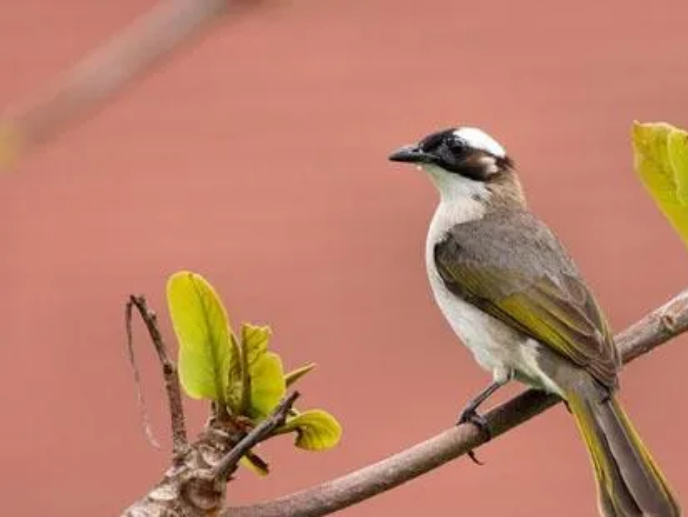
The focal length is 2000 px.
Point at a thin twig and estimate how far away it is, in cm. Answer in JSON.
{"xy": [165, 376], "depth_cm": 65.4}
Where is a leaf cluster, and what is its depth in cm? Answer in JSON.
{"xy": [237, 366], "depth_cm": 72.9}
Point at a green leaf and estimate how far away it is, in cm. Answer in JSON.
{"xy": [668, 199], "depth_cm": 81.8}
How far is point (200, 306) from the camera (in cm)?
71.6
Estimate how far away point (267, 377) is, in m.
0.727
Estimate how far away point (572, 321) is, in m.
1.130
